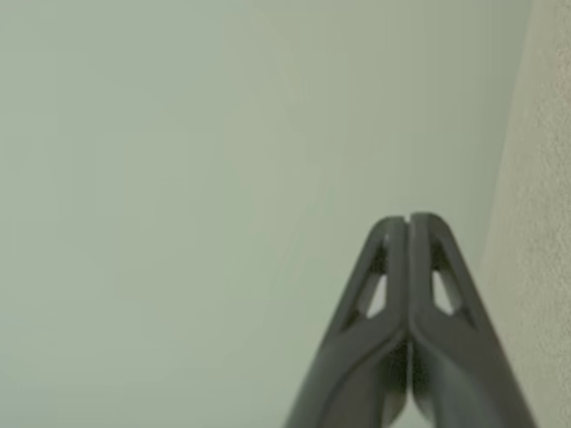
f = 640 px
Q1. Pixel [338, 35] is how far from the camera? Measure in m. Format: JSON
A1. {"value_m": 0.756}

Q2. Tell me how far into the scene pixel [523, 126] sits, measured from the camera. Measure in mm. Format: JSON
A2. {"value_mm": 416}

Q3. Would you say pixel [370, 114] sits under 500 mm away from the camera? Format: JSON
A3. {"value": false}

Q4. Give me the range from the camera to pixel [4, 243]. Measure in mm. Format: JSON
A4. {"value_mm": 998}

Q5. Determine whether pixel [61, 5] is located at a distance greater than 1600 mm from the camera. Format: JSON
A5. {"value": false}

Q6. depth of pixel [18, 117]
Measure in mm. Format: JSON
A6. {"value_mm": 865}

